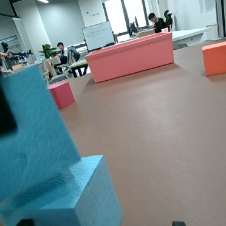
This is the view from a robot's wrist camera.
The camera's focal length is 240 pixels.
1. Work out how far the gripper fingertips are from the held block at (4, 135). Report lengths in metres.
0.09 m
